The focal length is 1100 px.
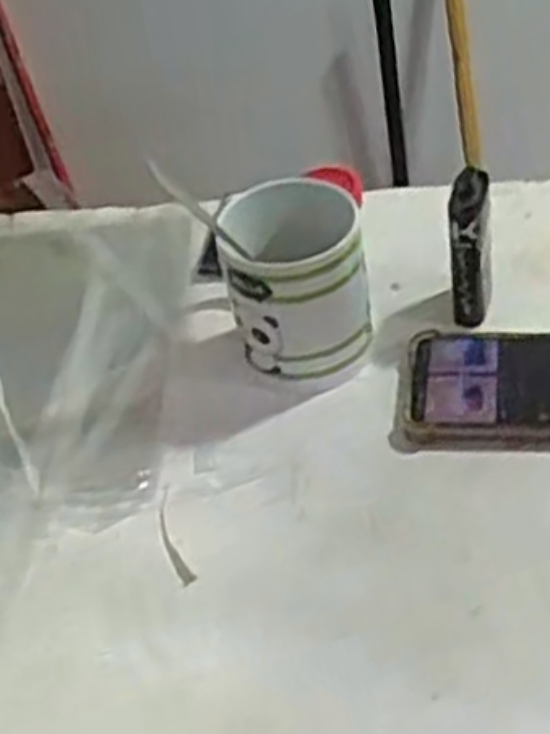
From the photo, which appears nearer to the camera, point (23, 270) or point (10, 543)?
point (10, 543)

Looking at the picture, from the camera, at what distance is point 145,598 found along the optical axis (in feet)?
1.819

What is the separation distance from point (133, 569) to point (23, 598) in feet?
0.194

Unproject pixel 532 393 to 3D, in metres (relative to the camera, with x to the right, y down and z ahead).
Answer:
(0.141, 0.015, 0.595)

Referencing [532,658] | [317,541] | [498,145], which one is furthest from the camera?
[498,145]

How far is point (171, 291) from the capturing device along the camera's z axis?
71.7 cm

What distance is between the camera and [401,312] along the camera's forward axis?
68.2 cm

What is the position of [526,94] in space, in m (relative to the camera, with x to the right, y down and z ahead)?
(0.425, -0.457, 1.862)

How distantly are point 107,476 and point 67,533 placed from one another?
3.9 centimetres

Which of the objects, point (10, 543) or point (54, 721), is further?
point (10, 543)

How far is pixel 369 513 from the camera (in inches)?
22.66

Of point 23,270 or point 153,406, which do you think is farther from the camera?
point 23,270

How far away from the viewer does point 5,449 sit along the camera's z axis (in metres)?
0.629

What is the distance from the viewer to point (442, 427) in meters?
0.590

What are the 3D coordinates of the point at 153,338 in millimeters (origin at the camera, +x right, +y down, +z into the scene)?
(-76, -17, 687)

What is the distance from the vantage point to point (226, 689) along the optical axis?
0.513m

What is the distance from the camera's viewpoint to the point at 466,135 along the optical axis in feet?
6.376

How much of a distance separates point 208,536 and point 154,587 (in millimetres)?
39

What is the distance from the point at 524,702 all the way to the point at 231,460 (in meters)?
0.211

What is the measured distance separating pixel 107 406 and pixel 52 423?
0.033m

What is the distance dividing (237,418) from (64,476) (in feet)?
0.341

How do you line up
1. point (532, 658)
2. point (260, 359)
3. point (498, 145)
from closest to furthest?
point (532, 658), point (260, 359), point (498, 145)

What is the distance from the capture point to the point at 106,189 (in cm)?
202.4
